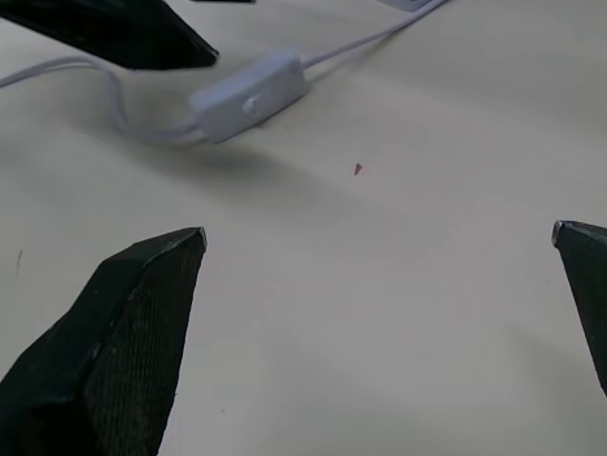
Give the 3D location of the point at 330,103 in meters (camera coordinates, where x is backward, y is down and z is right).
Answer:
(-0.258, -0.064, 0.014)

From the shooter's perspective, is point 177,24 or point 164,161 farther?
point 164,161

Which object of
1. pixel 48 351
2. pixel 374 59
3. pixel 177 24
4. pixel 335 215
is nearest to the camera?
pixel 48 351

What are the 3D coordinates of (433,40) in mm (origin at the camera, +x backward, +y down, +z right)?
(-272, -103, 72)

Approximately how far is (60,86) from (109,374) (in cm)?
29.3

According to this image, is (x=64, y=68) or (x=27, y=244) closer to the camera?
(x=27, y=244)

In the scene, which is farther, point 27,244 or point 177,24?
point 27,244

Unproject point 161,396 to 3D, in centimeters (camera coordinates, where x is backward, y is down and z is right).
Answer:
(-8.0, 2.6, -2.1)

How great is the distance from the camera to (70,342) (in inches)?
2.50

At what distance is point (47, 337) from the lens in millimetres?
65

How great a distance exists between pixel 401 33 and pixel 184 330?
24.0 cm

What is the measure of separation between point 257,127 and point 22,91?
0.16 m

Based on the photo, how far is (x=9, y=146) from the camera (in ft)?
0.94

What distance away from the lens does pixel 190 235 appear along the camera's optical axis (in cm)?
9.7

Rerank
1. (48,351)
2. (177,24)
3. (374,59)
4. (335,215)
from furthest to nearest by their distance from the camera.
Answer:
(374,59) → (335,215) → (177,24) → (48,351)

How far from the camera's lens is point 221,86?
0.24 meters

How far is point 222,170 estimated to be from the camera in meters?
0.24

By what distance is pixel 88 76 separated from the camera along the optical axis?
1.016ft

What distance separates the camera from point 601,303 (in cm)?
8.4

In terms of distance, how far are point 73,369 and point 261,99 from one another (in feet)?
0.67

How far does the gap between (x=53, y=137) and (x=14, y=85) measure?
70 mm

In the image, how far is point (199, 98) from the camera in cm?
24.0
